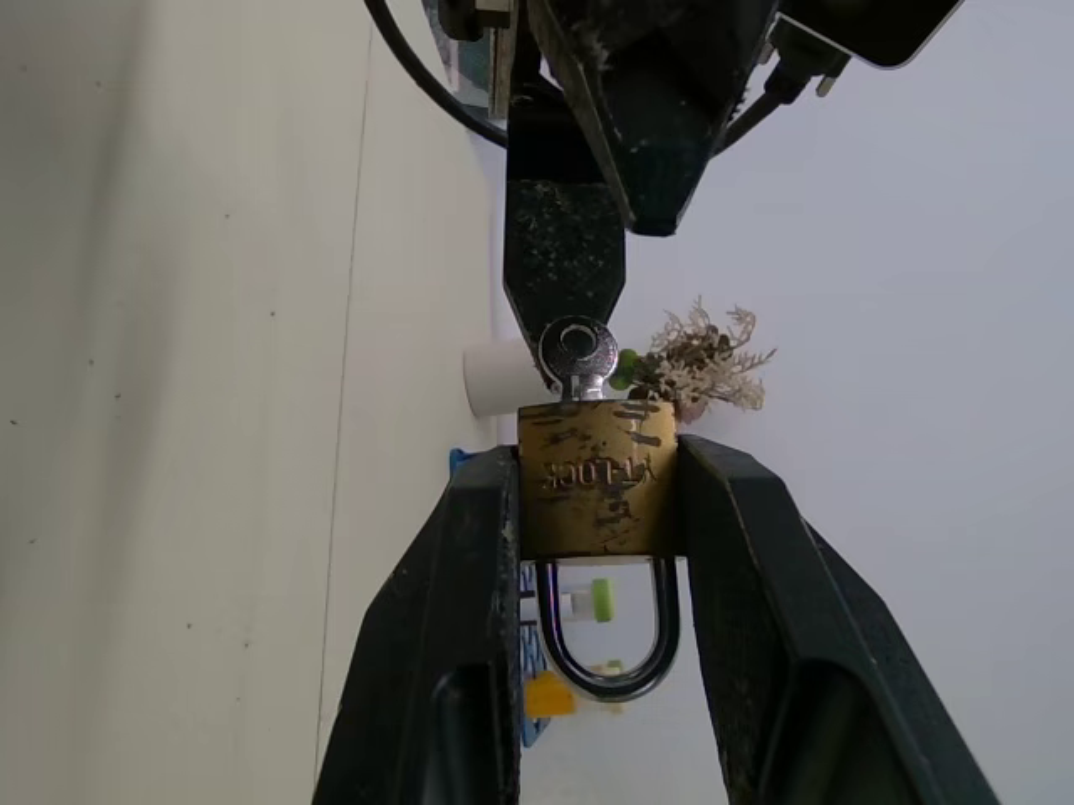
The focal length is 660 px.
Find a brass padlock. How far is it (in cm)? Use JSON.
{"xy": [594, 457], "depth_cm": 9.5}
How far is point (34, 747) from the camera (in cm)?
16.1
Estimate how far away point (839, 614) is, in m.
0.063
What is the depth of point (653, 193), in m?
0.085
